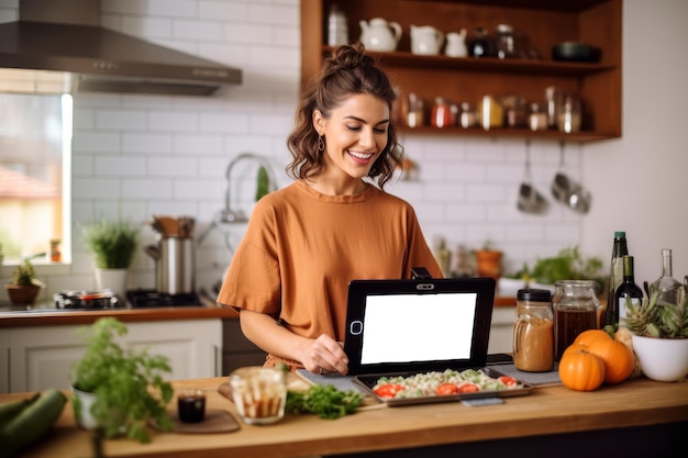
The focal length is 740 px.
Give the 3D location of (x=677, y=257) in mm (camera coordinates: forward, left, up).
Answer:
(3861, -1749, -150)

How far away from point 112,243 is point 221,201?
0.63 metres

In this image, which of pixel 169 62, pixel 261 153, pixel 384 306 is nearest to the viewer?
pixel 384 306

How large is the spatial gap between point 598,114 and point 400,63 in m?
1.26

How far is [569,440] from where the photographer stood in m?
1.69

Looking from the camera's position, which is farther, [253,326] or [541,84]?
[541,84]

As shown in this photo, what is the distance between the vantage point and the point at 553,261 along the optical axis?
4.22 meters

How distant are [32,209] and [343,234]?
2.27m

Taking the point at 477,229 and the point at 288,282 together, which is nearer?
the point at 288,282

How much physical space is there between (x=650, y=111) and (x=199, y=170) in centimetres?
251

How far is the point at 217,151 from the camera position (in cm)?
403

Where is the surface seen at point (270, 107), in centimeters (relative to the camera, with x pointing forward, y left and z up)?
(411, 41, 68)

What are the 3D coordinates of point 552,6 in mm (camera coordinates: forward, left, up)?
(4531, -1282, 1373)

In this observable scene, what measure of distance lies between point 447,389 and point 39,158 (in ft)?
9.44

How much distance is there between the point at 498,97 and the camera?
4402 millimetres

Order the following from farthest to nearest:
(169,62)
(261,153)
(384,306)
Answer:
(261,153), (169,62), (384,306)

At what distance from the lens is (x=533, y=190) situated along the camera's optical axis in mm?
4605

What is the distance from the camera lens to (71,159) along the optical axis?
150 inches

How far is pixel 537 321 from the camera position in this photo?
199 cm

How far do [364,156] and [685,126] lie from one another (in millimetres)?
2446

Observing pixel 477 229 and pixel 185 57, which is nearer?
pixel 185 57

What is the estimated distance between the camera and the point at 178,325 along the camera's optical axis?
3.35m

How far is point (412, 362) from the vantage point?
6.33 ft
